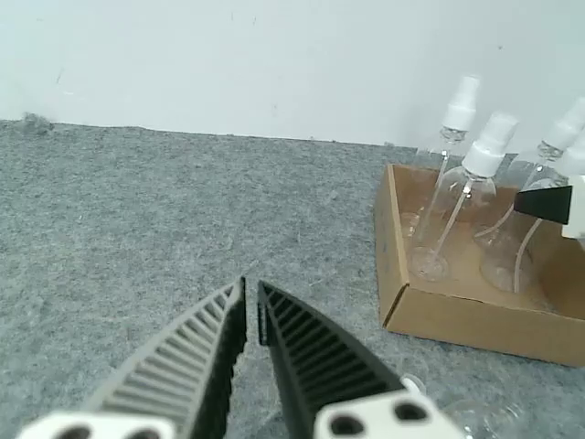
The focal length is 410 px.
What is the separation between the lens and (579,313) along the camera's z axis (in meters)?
0.297

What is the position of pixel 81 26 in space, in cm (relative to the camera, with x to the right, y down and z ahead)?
(-20.0, -18.7, 39.4)

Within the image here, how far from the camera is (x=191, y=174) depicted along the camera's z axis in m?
0.399

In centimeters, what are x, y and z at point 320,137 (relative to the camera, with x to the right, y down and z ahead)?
(3.6, -10.3, 50.4)

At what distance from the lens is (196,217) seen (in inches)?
13.86

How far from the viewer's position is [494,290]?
0.346 m

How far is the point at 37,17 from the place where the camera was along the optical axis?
0.386 meters

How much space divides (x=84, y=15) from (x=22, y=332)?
0.295 meters

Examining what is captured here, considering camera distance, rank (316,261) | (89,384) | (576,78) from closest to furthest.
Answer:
(89,384)
(316,261)
(576,78)

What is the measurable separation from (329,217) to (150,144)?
8.10 inches

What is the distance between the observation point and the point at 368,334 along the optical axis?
287 millimetres

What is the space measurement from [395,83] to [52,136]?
0.366 meters

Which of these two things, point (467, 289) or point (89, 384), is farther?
point (467, 289)

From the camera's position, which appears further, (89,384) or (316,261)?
(316,261)

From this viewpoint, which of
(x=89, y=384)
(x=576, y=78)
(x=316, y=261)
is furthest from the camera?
(x=576, y=78)

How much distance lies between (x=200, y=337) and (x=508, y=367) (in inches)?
10.14

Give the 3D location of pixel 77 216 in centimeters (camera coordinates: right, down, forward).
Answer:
(-17.6, -0.5, 34.1)

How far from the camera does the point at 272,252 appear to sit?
0.330 m

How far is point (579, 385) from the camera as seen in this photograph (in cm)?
27.5

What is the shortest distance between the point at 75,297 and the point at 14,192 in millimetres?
142

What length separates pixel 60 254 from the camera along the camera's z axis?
307 mm

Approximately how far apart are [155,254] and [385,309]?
0.175m
